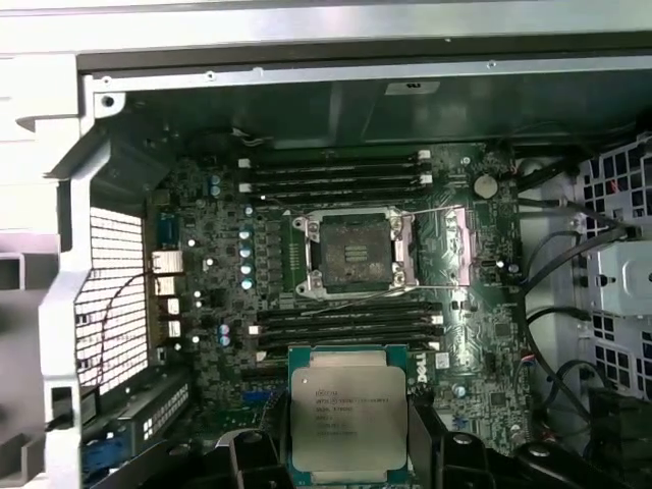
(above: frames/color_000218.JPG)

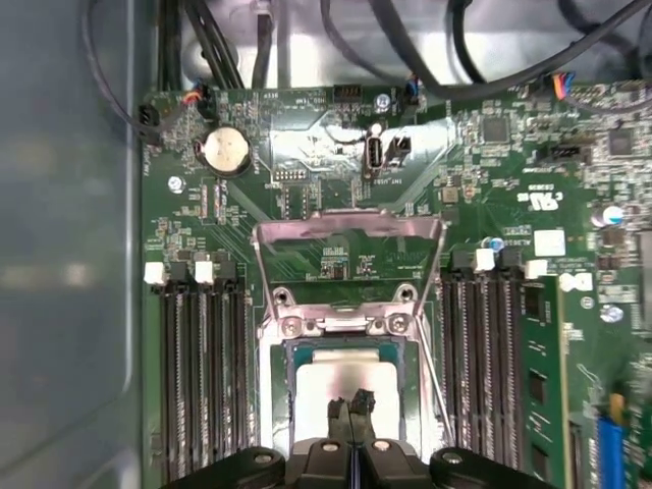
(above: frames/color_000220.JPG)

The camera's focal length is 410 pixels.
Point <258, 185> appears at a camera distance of 185 millimetres.
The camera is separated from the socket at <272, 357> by 179 millimetres.
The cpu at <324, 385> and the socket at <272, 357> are 26 millimetres apart.
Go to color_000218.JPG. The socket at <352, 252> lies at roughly 341 millimetres from the camera.
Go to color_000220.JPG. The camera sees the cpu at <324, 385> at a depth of 173 millimetres.
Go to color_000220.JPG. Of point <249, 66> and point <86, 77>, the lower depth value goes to point <86, 77>.
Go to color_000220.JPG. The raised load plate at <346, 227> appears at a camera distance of 184 millimetres.
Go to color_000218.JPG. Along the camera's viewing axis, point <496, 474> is 102 millimetres out.
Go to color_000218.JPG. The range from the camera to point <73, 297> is 189 millimetres.
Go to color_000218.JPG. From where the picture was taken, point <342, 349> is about 159 millimetres away.
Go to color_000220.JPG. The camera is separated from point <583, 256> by 184 millimetres.
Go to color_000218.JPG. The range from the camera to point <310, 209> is 343 millimetres.
